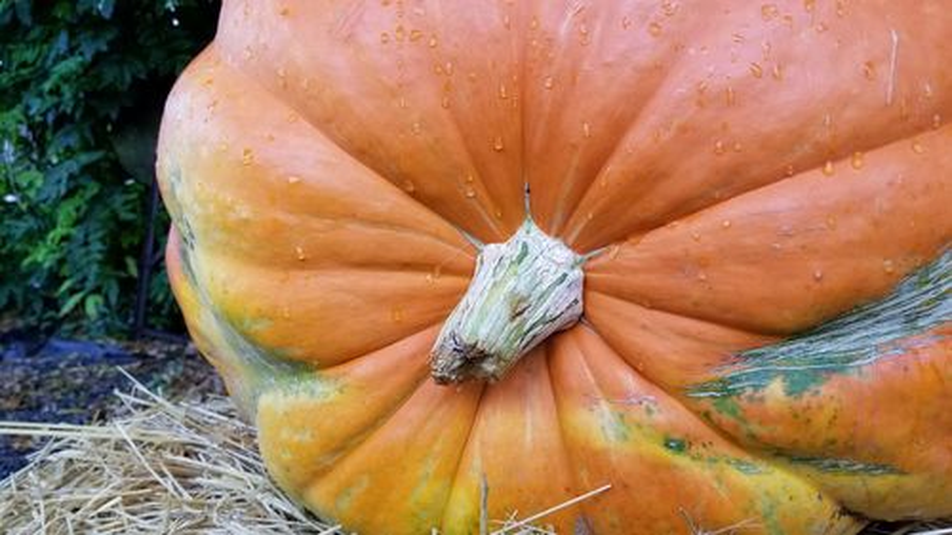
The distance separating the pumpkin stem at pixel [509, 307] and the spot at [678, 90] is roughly 0.7 feet.
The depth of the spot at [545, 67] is 4.3 feet.
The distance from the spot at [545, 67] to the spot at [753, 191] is 0.6 feet.
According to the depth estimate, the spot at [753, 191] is 4.2 feet from the camera.
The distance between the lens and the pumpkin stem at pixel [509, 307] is 4.3 feet.
